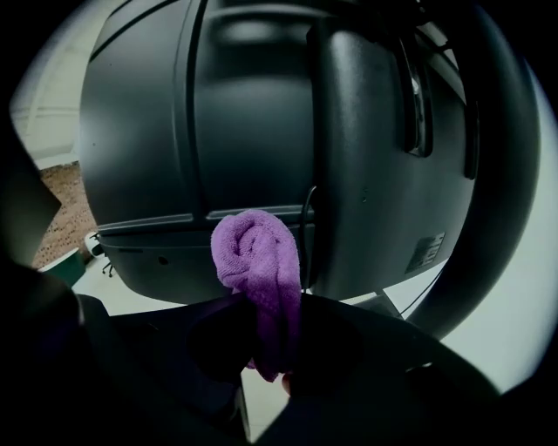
Operator: I'd like the distance from the camera to the cloth near (257, 260). Round it.
Robot: The depth is 9 centimeters.
Operator: I'd like the distance from the camera to the spot at (263, 273). Round it.
Robot: The depth is 8 centimeters.
Operator: I'd like the distance from the camera to the spot at (238, 247). Round it.
Robot: The depth is 9 centimeters.
Operator: I'd like the distance from the camera to the spot at (267, 230). Round it.
Robot: The depth is 9 centimeters.
